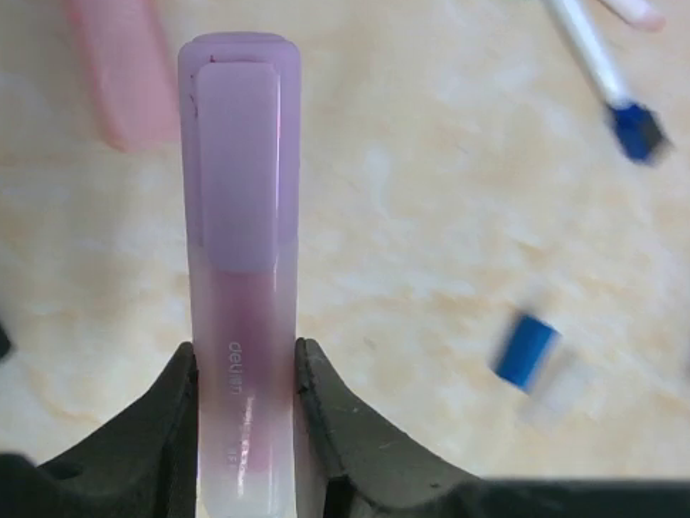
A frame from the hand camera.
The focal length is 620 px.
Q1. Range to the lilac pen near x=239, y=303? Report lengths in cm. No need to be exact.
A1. 13

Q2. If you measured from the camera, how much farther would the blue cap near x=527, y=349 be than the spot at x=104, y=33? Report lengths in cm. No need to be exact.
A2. 11

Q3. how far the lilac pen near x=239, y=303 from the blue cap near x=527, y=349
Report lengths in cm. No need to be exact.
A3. 19

